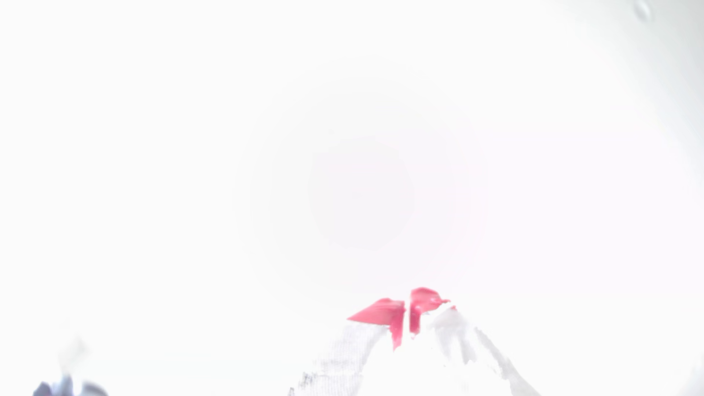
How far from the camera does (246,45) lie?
17.3 cm

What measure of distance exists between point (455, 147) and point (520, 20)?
0.07 metres

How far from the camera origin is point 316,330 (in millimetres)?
199

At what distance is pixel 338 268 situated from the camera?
0.634 feet

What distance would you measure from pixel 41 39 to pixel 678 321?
0.41m

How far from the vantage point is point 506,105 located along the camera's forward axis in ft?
0.59

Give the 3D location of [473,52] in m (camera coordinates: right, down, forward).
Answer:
(0.043, -0.065, 0.175)

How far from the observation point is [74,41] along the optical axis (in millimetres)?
167

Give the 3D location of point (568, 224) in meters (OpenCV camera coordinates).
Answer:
(0.091, 0.008, 0.189)

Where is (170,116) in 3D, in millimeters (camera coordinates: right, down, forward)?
(-87, -40, 177)

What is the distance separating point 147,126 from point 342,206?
96 mm

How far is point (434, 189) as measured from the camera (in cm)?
18.7

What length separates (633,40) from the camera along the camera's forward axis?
0.17 metres

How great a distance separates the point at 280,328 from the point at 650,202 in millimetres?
191

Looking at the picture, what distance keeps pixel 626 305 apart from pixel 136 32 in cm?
28.1

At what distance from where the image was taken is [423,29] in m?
0.17

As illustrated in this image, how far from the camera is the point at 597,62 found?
0.17 metres

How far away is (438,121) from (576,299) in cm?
11.0
